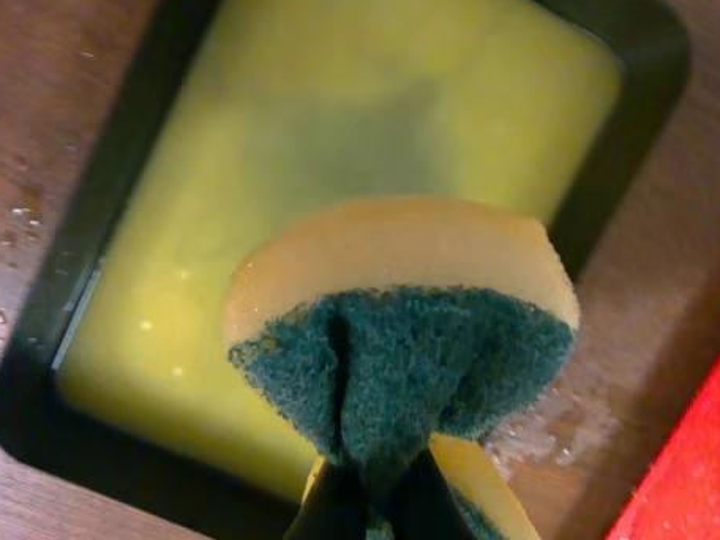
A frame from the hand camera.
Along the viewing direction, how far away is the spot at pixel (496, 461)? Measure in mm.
257 millimetres
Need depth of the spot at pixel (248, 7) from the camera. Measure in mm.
216 millimetres
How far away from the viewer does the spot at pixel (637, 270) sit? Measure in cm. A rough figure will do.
24 centimetres
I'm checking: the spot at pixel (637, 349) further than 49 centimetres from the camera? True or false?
false
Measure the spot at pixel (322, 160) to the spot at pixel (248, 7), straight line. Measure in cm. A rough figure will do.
7 centimetres
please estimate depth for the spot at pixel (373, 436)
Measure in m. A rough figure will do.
0.08 metres
